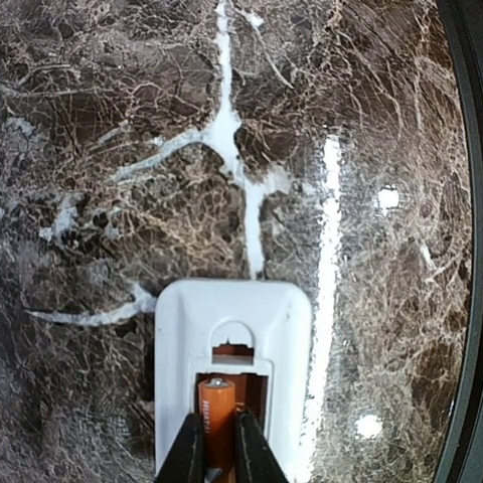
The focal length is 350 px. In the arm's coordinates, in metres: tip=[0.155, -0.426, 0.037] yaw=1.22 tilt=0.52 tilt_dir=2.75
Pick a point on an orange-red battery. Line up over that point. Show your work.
Orange-red battery: pixel (216, 391)
Where the gripper would land: (220, 425)
Gap right in the picture ≈ -0.001 m
Gap up in the picture ≈ 0.014 m
Picture right, in the arm's axes = (cos(yaw), sin(yaw)) = (cos(1.22), sin(1.22)) = (0.344, 0.939)
Picture up, in the arm's axes = (-sin(yaw), cos(yaw)) = (-0.939, 0.344)
Move = gap right × picture right + gap up × picture up = -0.001 × (0.344, 0.939) + 0.014 × (-0.939, 0.344) = (-0.013, 0.004) m
Goal = tip + move = (0.155, -0.426) + (-0.013, 0.004) = (0.142, -0.422) m
Length of the move = √((-0.013)² + 0.004²) = 0.014 m
Lined up to begin with (within 0.02 m)? 0.014 < 0.02, so yes
